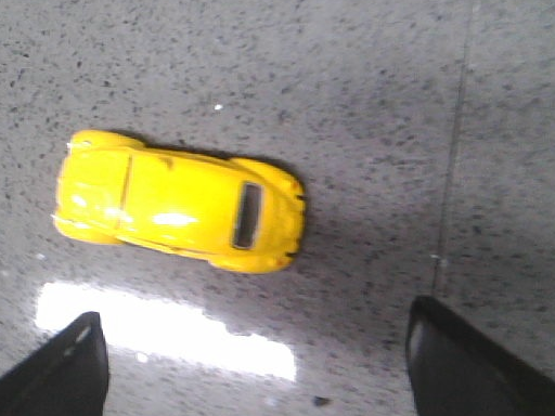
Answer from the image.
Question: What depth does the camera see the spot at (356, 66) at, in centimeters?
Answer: 24.0 cm

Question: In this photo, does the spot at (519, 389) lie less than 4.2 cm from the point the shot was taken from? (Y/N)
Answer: N

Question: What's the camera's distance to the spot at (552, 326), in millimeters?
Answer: 229 mm

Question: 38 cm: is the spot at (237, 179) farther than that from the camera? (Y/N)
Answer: N

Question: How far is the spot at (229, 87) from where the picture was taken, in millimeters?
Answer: 243 mm

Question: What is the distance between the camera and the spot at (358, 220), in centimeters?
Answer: 23.6 cm

